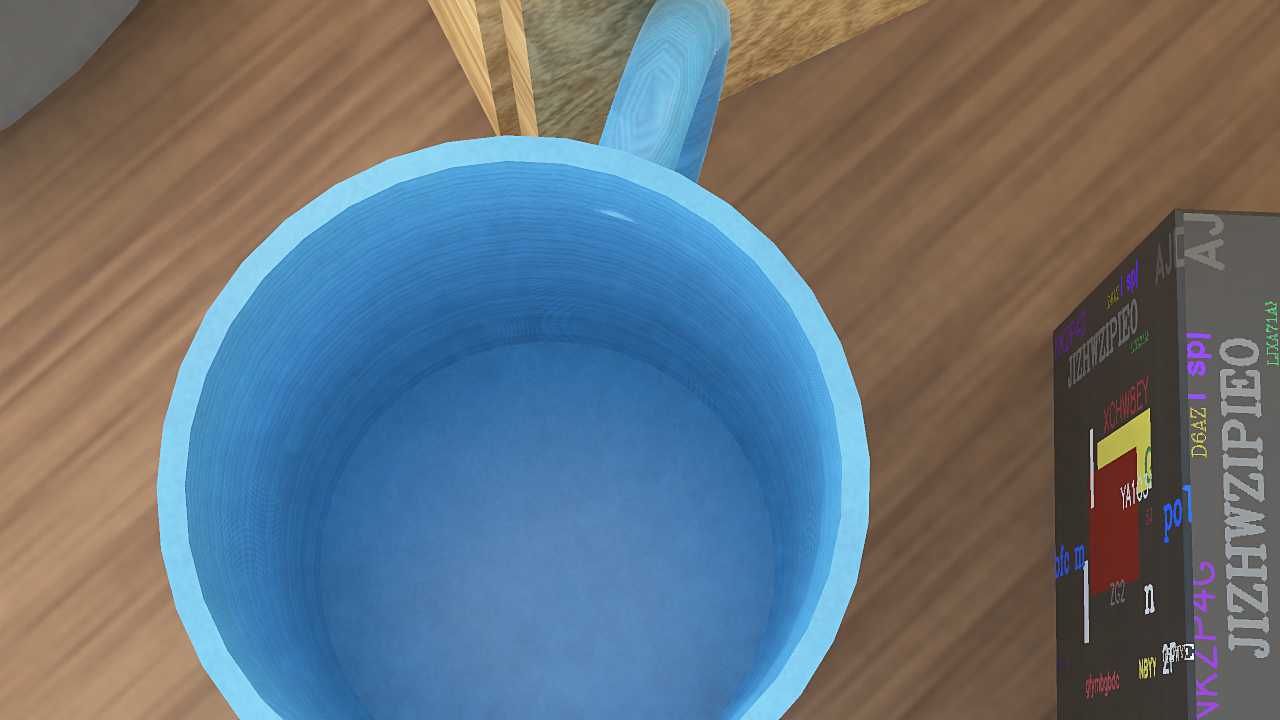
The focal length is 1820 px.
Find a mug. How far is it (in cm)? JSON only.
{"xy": [521, 436], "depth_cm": 28.7}
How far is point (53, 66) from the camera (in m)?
0.28
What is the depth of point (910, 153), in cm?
30.2
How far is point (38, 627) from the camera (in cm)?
28.4
